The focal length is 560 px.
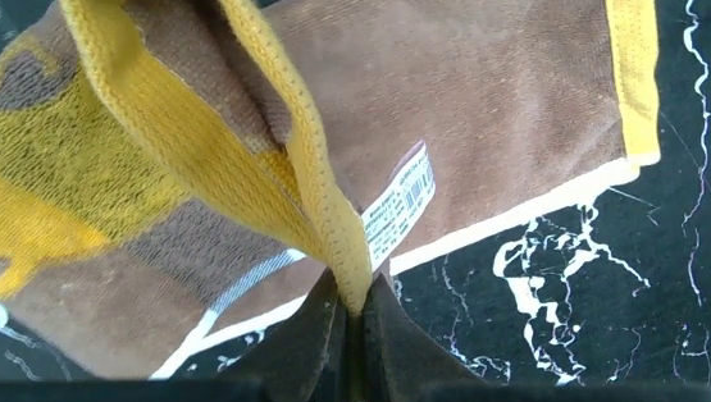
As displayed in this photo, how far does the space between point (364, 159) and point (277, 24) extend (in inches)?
2.43

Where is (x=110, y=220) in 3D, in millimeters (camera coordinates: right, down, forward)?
(-89, 7, 204)

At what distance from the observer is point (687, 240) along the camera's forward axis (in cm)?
27.5

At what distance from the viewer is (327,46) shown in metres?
0.201

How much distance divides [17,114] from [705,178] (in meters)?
0.286

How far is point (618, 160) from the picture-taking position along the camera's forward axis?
23.6 cm

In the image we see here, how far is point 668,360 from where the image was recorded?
316mm

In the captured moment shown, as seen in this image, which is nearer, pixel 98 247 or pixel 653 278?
pixel 98 247

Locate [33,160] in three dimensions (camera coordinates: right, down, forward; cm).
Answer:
(-10.6, -1.3, 18.3)

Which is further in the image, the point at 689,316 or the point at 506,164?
the point at 689,316

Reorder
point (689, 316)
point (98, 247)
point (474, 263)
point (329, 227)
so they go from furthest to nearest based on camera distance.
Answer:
point (689, 316)
point (474, 263)
point (98, 247)
point (329, 227)

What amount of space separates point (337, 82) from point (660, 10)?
13.2cm

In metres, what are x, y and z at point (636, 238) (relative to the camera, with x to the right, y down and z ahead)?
(0.139, 0.019, 0.270)

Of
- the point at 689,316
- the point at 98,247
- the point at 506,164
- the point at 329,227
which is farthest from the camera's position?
the point at 689,316

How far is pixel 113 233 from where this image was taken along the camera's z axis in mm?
207

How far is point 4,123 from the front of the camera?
175 mm

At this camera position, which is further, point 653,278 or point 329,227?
point 653,278

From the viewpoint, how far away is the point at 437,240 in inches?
9.76

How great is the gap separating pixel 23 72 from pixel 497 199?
0.181 m

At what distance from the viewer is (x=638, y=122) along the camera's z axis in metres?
0.224

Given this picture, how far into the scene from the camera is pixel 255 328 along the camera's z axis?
0.868 feet

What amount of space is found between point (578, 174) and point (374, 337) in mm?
178

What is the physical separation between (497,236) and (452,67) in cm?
8.8
